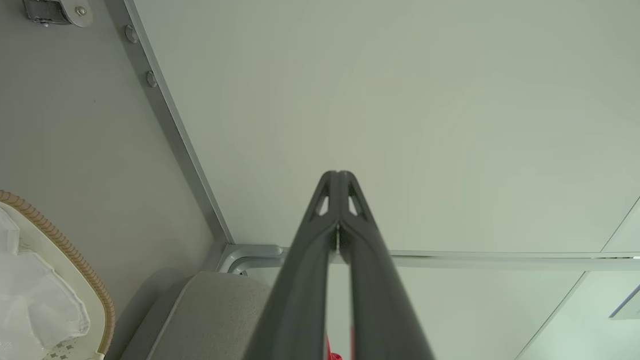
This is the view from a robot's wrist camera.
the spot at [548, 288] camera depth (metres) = 0.838
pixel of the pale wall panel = [421, 81]
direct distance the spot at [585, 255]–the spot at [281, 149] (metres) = 0.901
